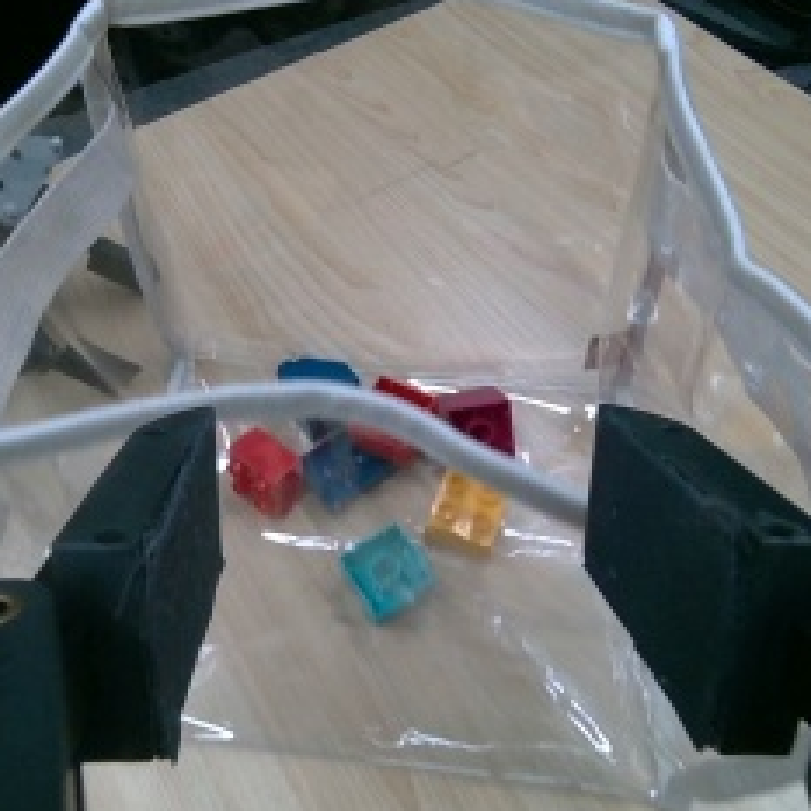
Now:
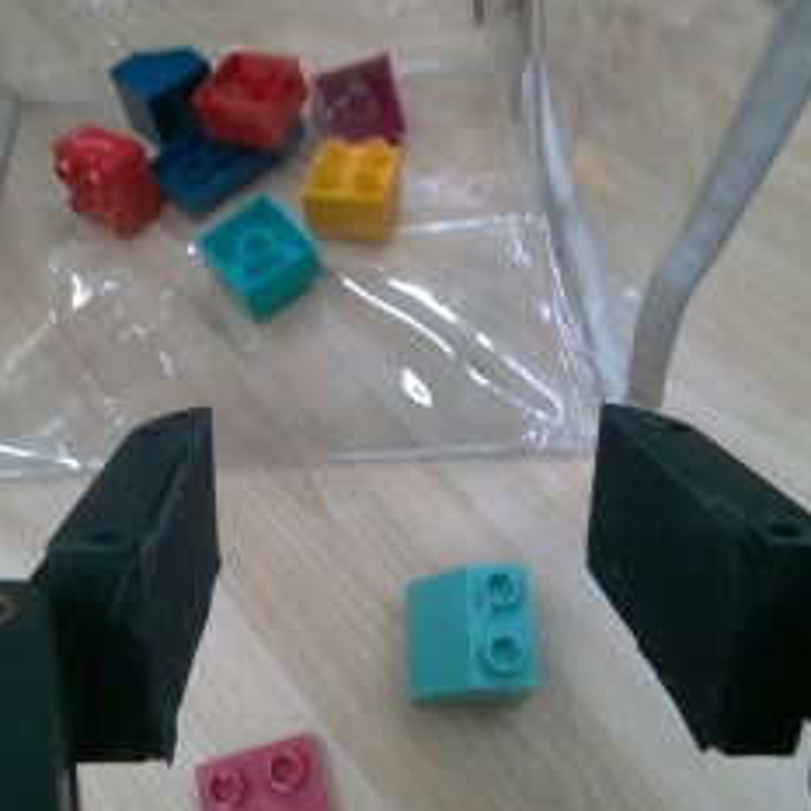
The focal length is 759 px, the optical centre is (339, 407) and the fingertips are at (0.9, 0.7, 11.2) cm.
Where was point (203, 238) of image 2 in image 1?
[343, 555]
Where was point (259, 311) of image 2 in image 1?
[380, 615]
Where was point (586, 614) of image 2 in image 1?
out of view
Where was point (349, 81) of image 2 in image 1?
[474, 415]
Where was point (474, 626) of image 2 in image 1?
out of view
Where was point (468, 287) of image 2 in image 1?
[553, 619]
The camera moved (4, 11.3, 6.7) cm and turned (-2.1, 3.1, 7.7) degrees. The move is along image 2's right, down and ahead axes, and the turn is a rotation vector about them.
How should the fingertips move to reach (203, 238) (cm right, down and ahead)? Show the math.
Match in image 1: (343, 555)
Lens distortion: small
Corrected for the turn = (343, 555) rotated by (2.1, -3.1, -7.7) degrees = (320, 527)
Shift in y = 527 - 238 = 289 px
Pixels from centre = 527 - 407 = 120 px
Depth = (focal length * move down - pixels from centre * move ahead) / shift = (759 * 11.3 - 120 * 6.7) / 289 = (8576.7 - 804) / 289 = 7772.7 / 289 = 26.9 cm
Right of the camera = (x - centre x) * depth / focal length = (203 - 339) * 26.9 / 759 = -4.8 cm
Down from the camera = (y - centre y) * depth / focal length = (238 - 407) * 26.9 / 759 = -6.0 cm
From the fingertips = (right, down, depth) - fingertips = (-4.8, -6.0, 26.9) - (0.9, 0.7, 11.2) = (-5.7, -6.7, 15.7) cm
Would the fingertips close on that exact spot? no
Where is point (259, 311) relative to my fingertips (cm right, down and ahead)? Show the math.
Match in image 1: (380, 615)
Lens distortion: small
Corrected for the turn = (380, 615) rotated by (2.1, -3.1, -7.7) degrees = (364, 580)
Shift in y = 580 - 311 = 269 px
Pixels from centre = 580 - 407 = 173 px
Depth = (focal length * move down - pixels from centre * move ahead) / shift = (759 * 11.3 - 173 * 6.7) / 269 = (8576.7 - 1159.1) / 269 = 7417.6 / 269 = 27.6 cm
Right of the camera = (x - centre x) * depth / focal length = (259 - 339) * 27.6 / 759 = -2.9 cm
Down from the camera = (y - centre y) * depth / focal length = (311 - 407) * 27.6 / 759 = -3.5 cm
From the fingertips = (right, down, depth) - fingertips = (-2.9, -3.5, 27.6) - (0.9, 0.7, 11.2) = (-3.8, -4.2, 16.4) cm
Would the fingertips close on that exact spot? no
